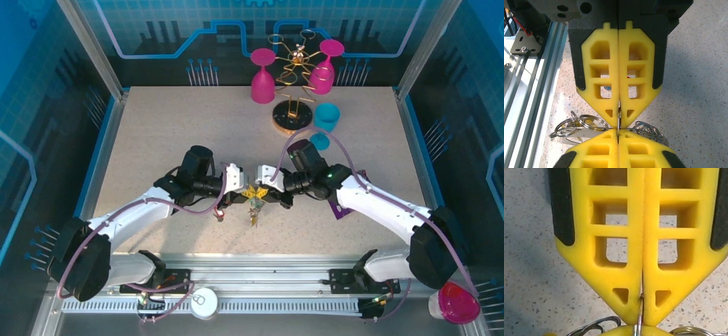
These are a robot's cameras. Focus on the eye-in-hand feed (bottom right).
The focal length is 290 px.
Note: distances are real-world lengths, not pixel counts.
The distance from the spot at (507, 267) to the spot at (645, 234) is two hundred seventy-one millimetres.
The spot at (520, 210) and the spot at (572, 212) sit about three hundred thirteen millimetres from each other.
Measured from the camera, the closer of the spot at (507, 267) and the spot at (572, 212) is the spot at (572, 212).
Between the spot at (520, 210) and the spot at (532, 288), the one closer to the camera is the spot at (532, 288).
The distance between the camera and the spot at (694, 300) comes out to two hundred seventy millimetres.
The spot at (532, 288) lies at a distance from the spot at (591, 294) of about sixty-two millimetres.
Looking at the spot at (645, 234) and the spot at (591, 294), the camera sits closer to the spot at (645, 234).
